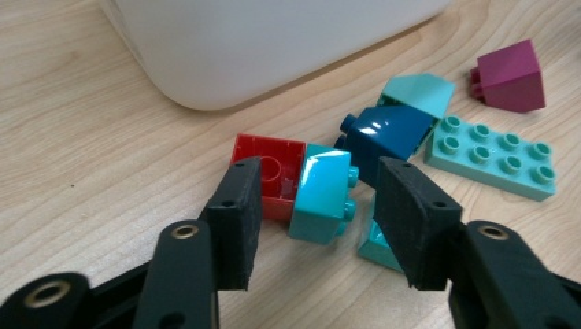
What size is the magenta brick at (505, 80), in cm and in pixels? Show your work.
Physical size ≈ 3.8 cm
Edge pixels: (498, 51), (513, 110)
Size in pixels = sqrt((513 - 498)^2 + (110 - 51)^2) = 61 px
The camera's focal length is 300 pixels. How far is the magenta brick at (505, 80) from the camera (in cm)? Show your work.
Depth = focal length * physical size / size in pixels = 300 * 3.8 / 61 = 18.7 cm
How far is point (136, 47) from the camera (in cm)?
14.0
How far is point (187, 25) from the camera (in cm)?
11.6
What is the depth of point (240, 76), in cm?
14.8
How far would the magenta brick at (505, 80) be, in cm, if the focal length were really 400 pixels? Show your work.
Depth = focal length * physical size / size in pixels = 400 * 3.8 / 61 = 24.9 cm
